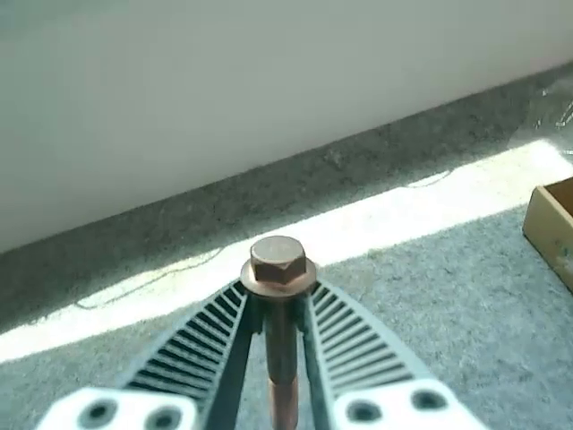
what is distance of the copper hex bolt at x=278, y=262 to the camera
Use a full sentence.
The range from the camera to the copper hex bolt at x=278, y=262 is 0.103 m.
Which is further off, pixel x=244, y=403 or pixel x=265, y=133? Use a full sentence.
For pixel x=244, y=403 versus pixel x=265, y=133, the deeper object is pixel x=265, y=133.
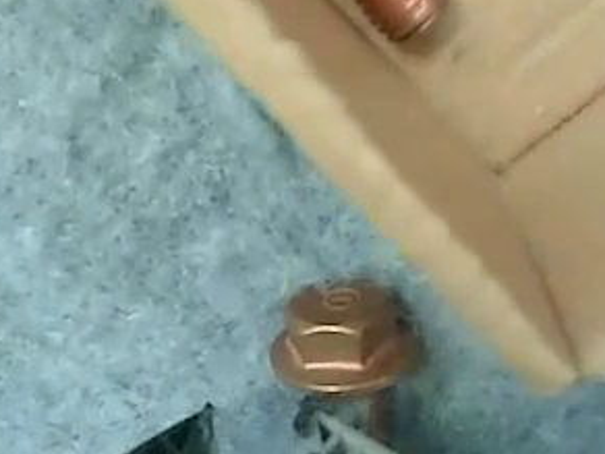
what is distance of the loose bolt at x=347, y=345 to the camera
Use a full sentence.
The range from the camera to the loose bolt at x=347, y=345 is 0.125 m.
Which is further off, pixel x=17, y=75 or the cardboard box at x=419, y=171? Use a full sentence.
For pixel x=17, y=75 versus the cardboard box at x=419, y=171, the deeper object is pixel x=17, y=75.
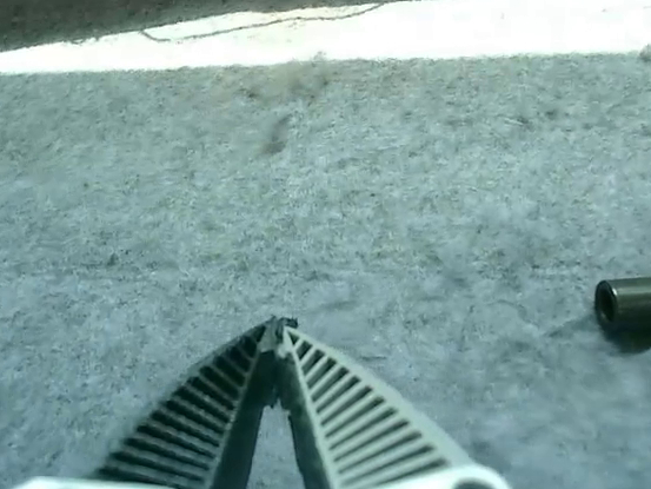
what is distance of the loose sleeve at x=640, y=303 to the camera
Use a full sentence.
The range from the camera to the loose sleeve at x=640, y=303 is 0.181 m.
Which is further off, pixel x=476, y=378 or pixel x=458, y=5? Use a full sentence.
For pixel x=476, y=378 versus pixel x=458, y=5, the deeper object is pixel x=458, y=5.
